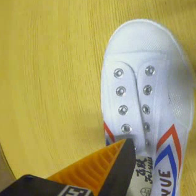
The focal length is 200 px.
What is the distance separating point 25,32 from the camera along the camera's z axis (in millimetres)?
331

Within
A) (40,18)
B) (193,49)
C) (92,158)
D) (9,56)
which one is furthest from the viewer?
(9,56)

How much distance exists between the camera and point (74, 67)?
266 millimetres

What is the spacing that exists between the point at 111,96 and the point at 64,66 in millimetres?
123

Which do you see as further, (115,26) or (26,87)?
(26,87)

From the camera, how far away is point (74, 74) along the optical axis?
0.872 feet

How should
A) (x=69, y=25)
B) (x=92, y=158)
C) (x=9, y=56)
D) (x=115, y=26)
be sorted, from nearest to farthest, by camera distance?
(x=92, y=158), (x=115, y=26), (x=69, y=25), (x=9, y=56)

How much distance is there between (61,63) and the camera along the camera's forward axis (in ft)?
0.916

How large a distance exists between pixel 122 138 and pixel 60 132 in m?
0.136

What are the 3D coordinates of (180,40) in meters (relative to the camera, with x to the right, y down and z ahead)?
(0.083, -0.069, 0.188)

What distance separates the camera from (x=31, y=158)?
0.349 meters

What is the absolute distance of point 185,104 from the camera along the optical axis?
15.8 centimetres

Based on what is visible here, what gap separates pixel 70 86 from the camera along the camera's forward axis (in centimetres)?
27.1

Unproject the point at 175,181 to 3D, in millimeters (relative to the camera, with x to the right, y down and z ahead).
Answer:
(61, 91, 164)

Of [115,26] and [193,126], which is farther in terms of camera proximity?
[115,26]

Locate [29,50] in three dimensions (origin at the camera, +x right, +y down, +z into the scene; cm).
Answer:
(-12.1, -8.1, 32.2)

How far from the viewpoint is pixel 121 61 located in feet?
0.565

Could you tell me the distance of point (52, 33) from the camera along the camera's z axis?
291mm

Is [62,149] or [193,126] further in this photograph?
[62,149]

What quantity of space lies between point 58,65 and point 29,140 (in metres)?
0.164

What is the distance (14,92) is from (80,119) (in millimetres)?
162

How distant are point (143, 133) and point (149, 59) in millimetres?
70

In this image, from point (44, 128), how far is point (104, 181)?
0.719 ft
